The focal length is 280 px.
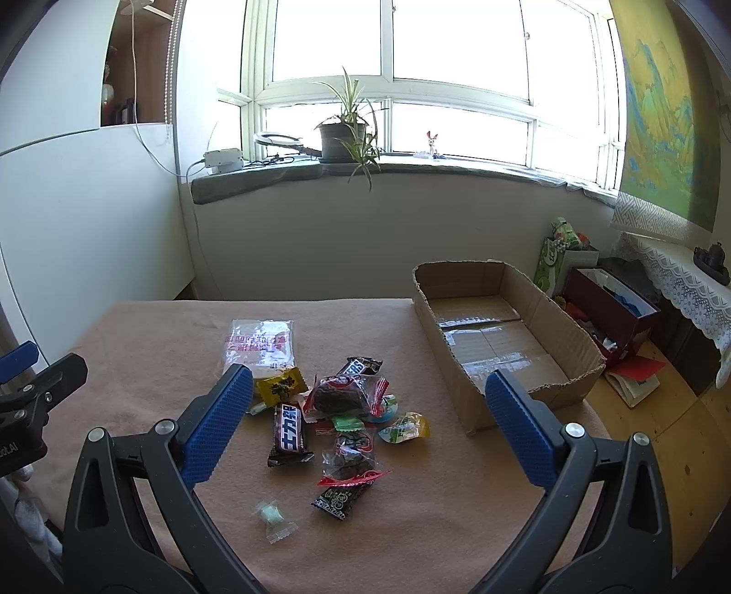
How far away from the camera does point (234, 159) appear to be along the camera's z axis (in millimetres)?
761

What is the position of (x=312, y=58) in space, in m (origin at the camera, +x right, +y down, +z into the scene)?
(-0.292, -1.241, 1.125)

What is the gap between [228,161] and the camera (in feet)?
2.46

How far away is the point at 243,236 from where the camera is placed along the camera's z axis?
0.77 m

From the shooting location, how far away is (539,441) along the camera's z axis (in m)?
0.06

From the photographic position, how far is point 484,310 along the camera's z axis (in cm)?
40.7

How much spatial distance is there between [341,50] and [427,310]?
1.54 metres

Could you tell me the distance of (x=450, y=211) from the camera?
77.1 centimetres

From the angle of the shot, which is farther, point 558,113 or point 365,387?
point 558,113

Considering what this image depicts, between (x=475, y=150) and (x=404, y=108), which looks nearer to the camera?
(x=404, y=108)

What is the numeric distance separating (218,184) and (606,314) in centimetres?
118.2

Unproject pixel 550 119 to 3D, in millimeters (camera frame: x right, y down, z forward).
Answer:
(1141, -1055, 1236)

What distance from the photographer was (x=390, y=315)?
0.41 meters

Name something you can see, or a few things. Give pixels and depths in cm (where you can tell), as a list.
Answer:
- pink-covered table (160, 347): 33.2 cm
- dark chocolate bar (288, 432): 21.9 cm
- empty cardboard box (493, 347): 33.6 cm
- dark red box (612, 311)
- potted plant (342, 133): 67.3 cm

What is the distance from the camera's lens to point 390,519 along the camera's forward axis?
0.526 ft

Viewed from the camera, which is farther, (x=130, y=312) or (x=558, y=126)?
(x=558, y=126)

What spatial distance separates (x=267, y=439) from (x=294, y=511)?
0.08m

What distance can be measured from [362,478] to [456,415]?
0.412ft
